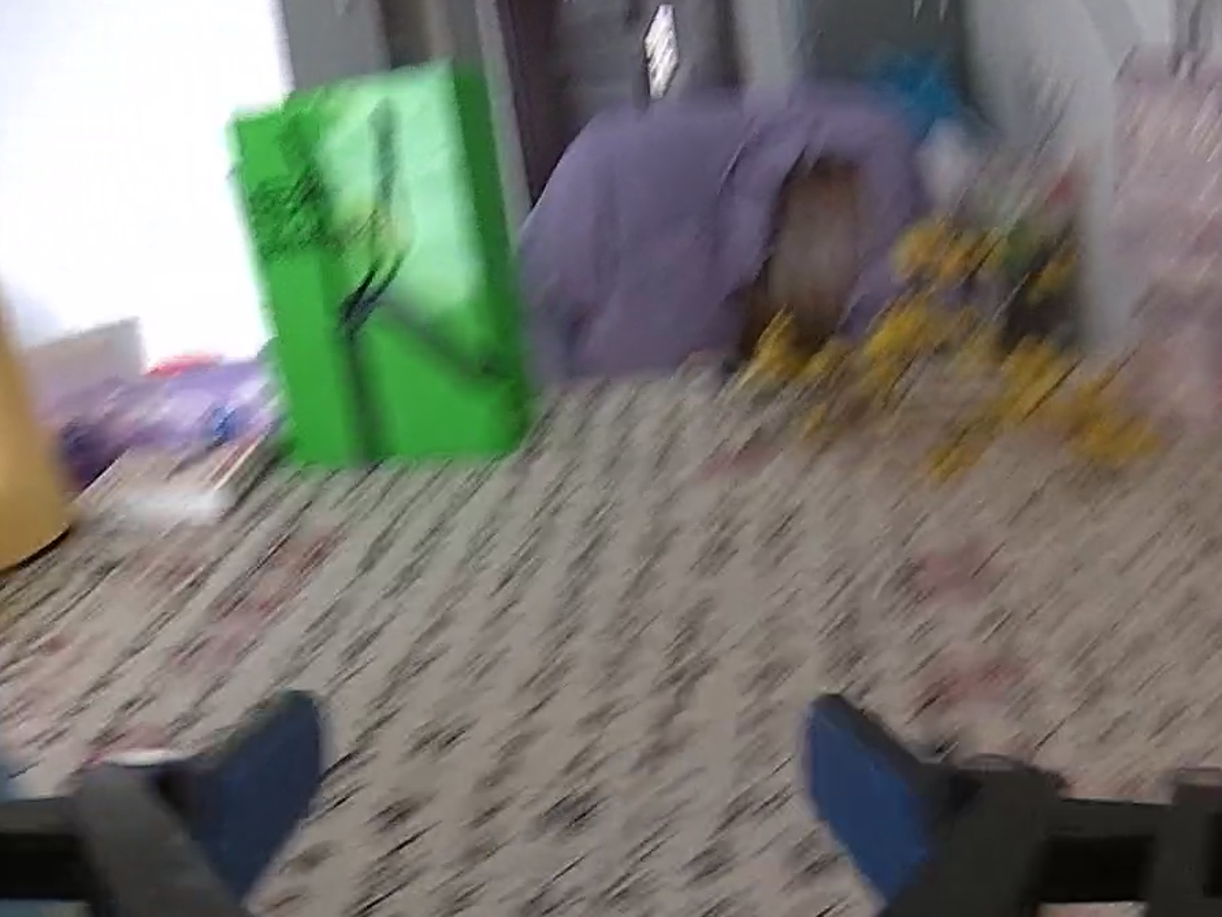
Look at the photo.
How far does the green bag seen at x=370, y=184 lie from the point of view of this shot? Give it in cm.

Close to 66.2 cm.

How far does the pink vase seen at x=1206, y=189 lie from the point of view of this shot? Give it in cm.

Close to 52.1 cm.

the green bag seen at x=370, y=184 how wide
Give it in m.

I'd put it at 0.183 m.

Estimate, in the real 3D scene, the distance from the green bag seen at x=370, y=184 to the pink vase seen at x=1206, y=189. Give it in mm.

Approximately 546 mm.

